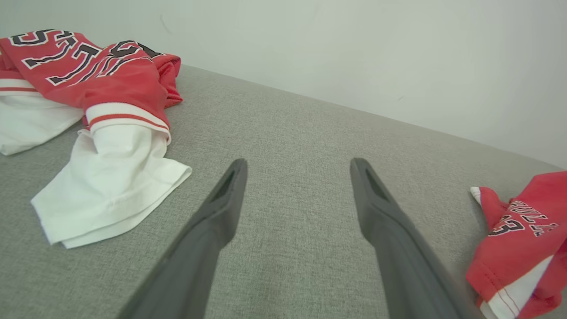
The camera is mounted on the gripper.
**Question:** If I'm looking through this camera, how far away is point (134, 242)?
**Answer:** 0.161m

**Question:** does point (111, 26) sit further than 0.3m away from the lens
**Answer:** Yes

**Question:** What's the distance from my viewpoint to point (458, 55)?
**Answer:** 0.540m

**Question:** Tell me how far into the scene point (412, 199) sits, measured from the camera.
**Answer:** 0.248m

**Question:** Could you estimate how far point (318, 195) is from the camera?
**Answer:** 0.224m

**Question:** Camera-to-point (155, 4) range?
**Answer:** 0.516m

**Question:** distance camera point (84, 21)
**Answer:** 0.535m

